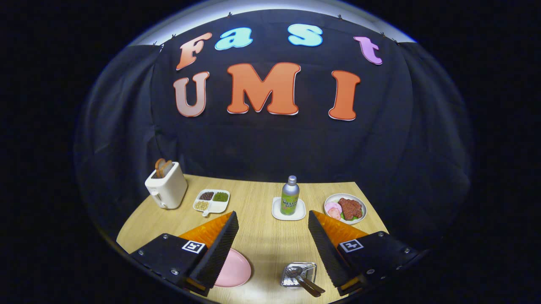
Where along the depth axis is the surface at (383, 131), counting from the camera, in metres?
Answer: 0.612 m
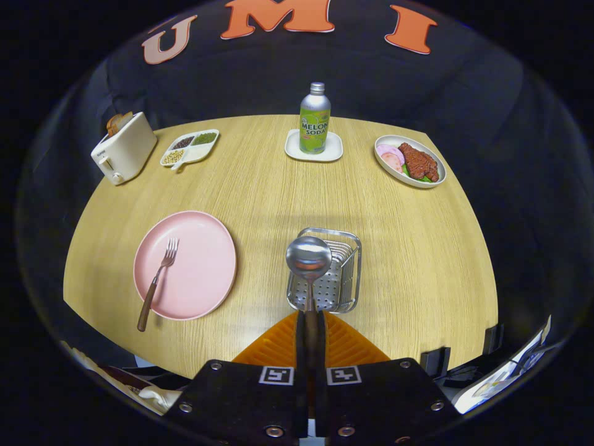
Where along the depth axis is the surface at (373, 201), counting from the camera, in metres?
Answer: 0.366 m
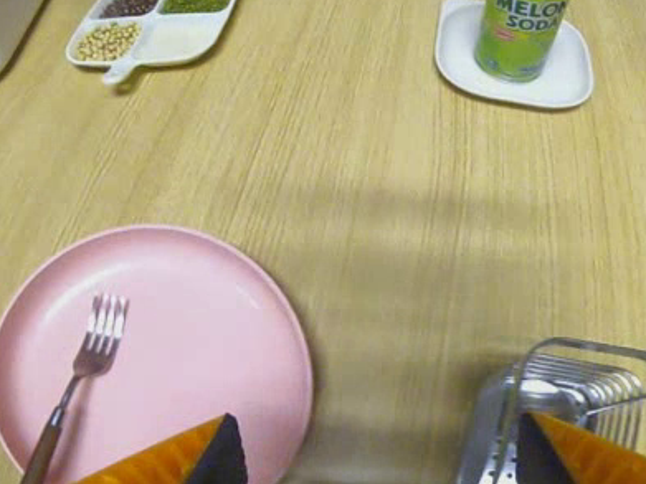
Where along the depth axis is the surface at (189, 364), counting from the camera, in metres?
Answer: 0.300 m
